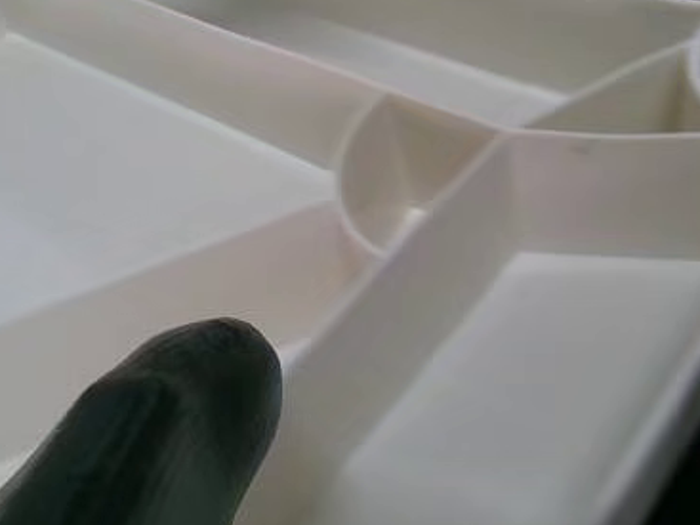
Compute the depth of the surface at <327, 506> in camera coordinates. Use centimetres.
approx. 14.0 cm

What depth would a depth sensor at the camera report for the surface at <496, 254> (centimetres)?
approx. 16.5 cm

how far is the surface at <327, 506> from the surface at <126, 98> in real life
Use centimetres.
approx. 16.7 cm

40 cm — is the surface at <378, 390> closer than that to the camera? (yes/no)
yes

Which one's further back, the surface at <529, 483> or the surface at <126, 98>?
the surface at <126, 98>

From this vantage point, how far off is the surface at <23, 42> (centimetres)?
approx. 30.5 cm

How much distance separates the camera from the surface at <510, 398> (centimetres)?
approx. 14.6 cm

